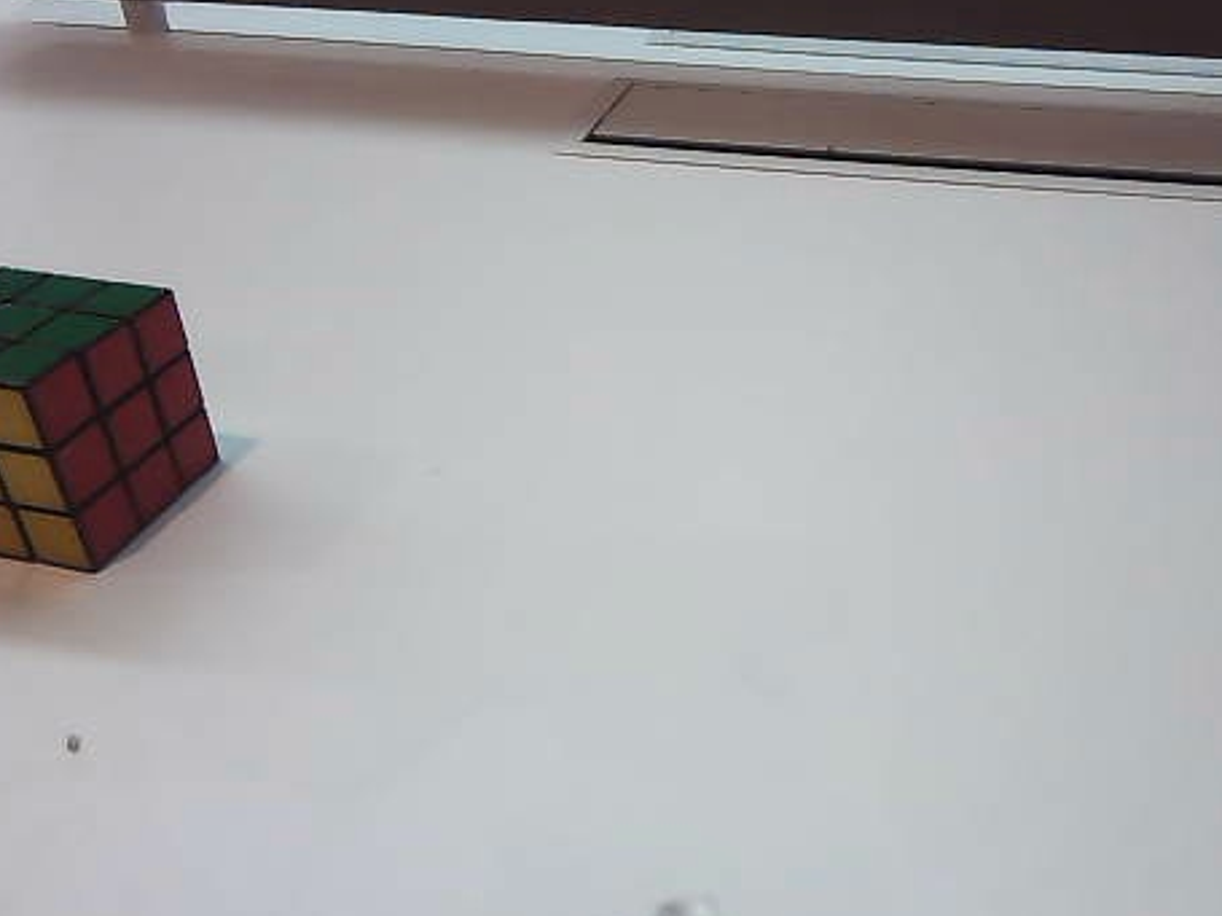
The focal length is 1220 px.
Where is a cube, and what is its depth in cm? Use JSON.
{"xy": [47, 425], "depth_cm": 30.5}
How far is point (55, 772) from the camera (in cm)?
27.2
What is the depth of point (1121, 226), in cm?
52.3
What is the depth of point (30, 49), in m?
0.71
